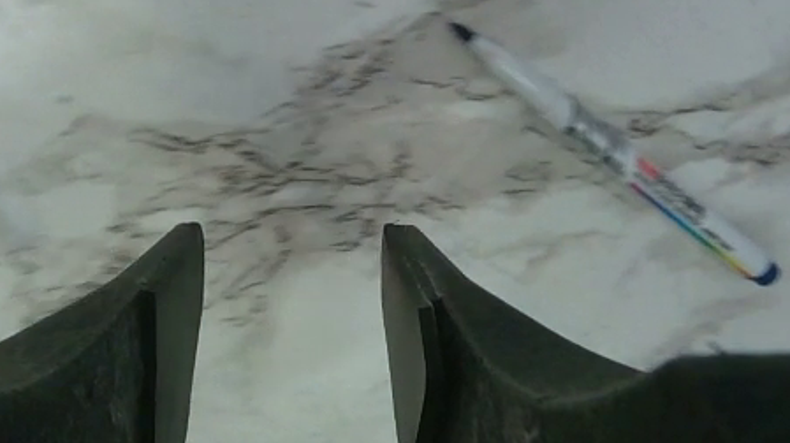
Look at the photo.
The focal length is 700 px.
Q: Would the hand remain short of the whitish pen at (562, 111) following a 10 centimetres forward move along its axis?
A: no
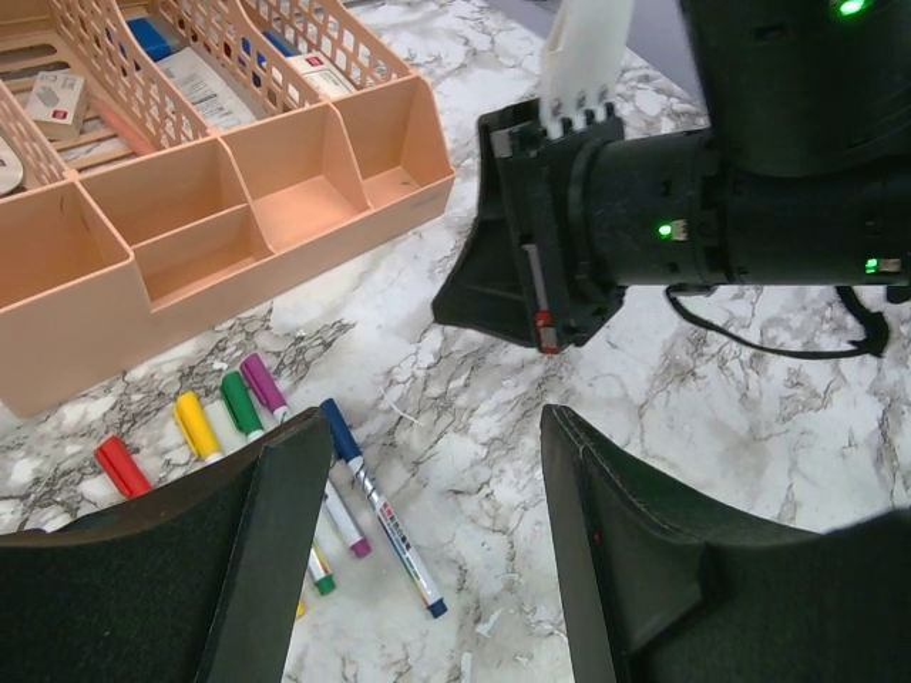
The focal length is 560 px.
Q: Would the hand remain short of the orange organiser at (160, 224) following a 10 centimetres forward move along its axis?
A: yes
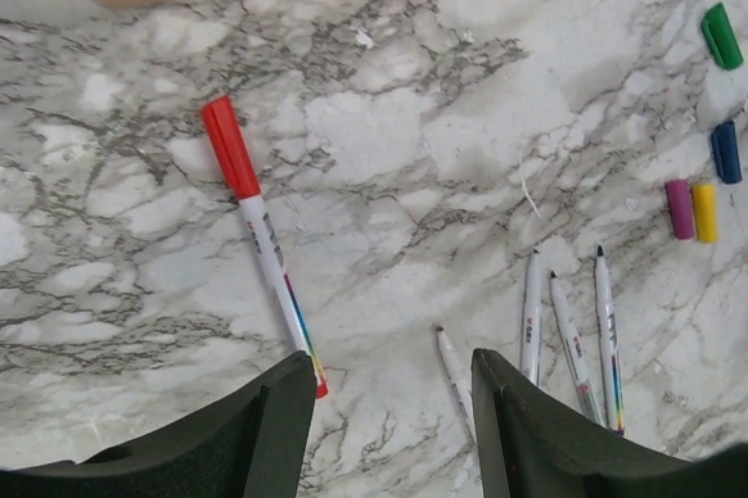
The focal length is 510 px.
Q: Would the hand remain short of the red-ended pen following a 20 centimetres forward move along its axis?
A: no
